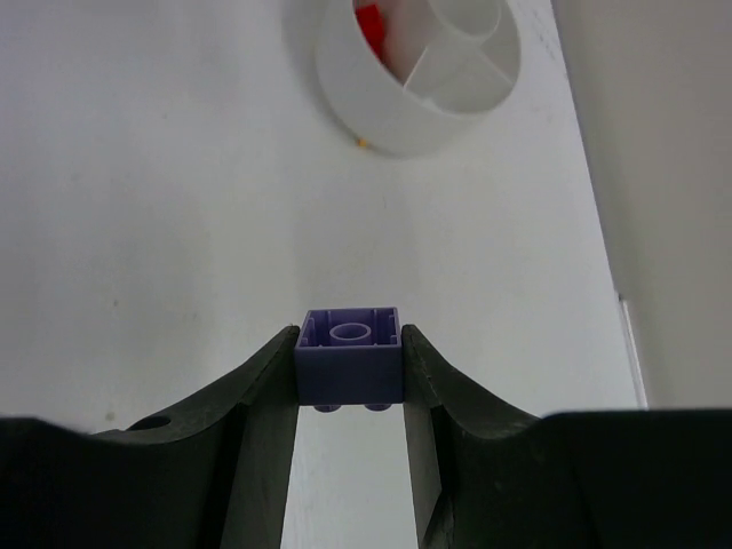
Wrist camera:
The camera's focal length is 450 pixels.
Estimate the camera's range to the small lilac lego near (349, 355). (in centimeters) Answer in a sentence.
From where the picture was taken, the small lilac lego near (349, 355) is about 12.8 centimeters away.

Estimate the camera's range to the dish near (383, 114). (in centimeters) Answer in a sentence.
From where the picture was taken, the dish near (383, 114) is about 32.5 centimeters away.

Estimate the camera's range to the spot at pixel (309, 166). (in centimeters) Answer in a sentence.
From where the picture was taken, the spot at pixel (309, 166) is about 36.1 centimeters away.

